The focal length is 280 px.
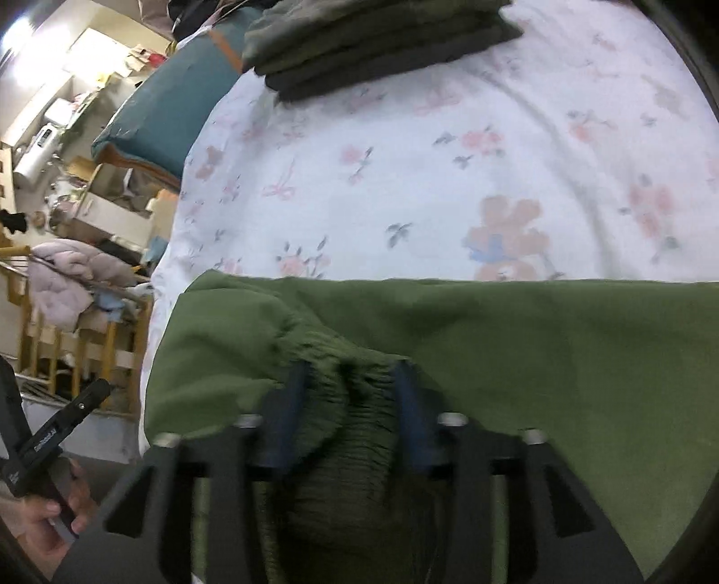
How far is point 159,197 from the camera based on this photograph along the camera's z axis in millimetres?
2117

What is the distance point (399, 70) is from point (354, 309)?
26.5 centimetres

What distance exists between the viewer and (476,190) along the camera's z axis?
0.152 meters

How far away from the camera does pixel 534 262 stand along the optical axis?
12.3 centimetres

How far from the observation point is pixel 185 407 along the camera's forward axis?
13.3 cm

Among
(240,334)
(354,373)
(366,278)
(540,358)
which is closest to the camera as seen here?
(540,358)

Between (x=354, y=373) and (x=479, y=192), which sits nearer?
(x=354, y=373)

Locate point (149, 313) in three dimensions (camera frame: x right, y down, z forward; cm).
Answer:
(-106.9, 7.5, 121.0)

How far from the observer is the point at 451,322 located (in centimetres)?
11.4

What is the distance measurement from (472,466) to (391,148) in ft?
0.710

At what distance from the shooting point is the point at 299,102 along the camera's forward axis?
28.6cm

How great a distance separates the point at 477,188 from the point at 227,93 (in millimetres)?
641

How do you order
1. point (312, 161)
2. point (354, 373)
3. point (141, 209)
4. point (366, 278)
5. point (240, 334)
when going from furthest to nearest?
point (141, 209)
point (312, 161)
point (366, 278)
point (240, 334)
point (354, 373)

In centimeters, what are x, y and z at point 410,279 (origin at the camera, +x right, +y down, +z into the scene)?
(3.1, -1.0, 13.8)

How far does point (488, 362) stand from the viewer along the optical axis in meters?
0.102

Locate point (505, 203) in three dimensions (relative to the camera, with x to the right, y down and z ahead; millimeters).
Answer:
(93, -57, 139)

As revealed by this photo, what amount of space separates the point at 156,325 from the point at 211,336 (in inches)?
9.54

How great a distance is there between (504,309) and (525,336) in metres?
0.014

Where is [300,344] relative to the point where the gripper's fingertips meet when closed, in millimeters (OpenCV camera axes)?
(-24, -15, 1)

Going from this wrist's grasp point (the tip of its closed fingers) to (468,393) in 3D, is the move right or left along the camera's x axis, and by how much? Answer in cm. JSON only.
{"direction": "right", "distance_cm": 4.9}

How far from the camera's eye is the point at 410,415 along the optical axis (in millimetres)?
80

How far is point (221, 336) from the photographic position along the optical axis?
14.7 cm

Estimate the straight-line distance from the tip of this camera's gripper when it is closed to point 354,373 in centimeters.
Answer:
0.7

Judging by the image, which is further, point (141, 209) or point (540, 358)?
point (141, 209)

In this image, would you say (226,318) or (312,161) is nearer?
(226,318)

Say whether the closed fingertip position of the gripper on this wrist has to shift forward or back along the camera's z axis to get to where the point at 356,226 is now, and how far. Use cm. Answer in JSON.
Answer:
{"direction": "forward", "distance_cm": 6.4}

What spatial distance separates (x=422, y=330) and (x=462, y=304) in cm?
2.2
